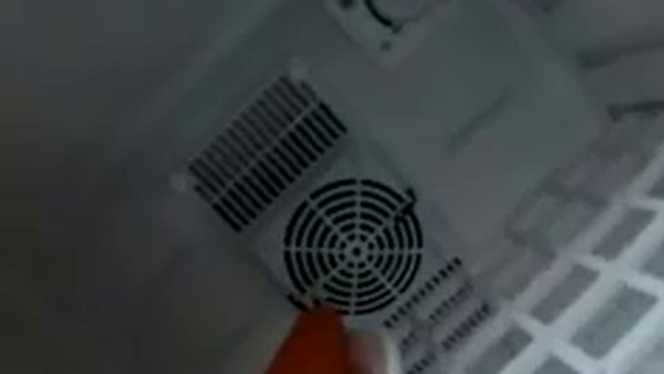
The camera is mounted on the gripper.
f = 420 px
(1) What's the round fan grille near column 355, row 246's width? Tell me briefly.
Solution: The round fan grille near column 355, row 246: about 8.0 cm.
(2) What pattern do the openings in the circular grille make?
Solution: They form concentric rings divided by spokes radiating from the centre.
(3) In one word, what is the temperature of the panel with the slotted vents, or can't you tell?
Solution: Unknown
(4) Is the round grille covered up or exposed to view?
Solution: The round grille is mostly exposed to view.
